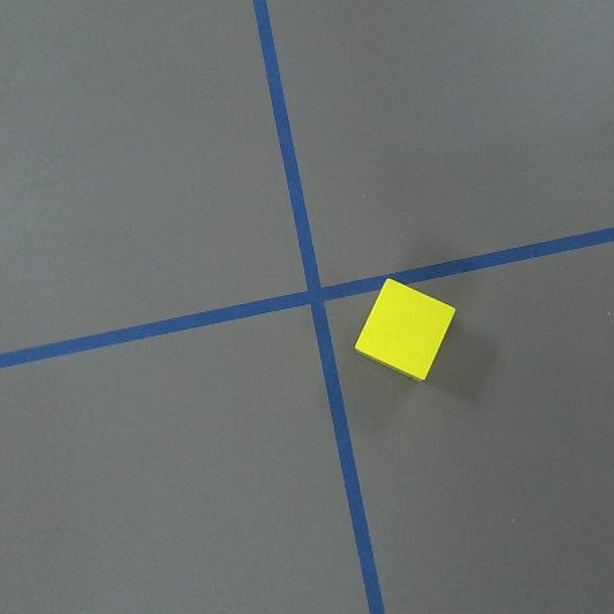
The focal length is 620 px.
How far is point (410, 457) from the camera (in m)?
0.427
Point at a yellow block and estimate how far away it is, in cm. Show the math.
Pixel: (405, 325)
Edge pixels: (388, 366), (421, 293)
Apparent size = sqrt((421 - 388)^2 + (366 - 293)^2) = 80 px
Real size ≈ 5.0 cm
Distance from the camera = focal length * real size / apparent size = 620 * 5.0 / 80 = 38.8 cm
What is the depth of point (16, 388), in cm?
44.0
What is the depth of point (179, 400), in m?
0.435
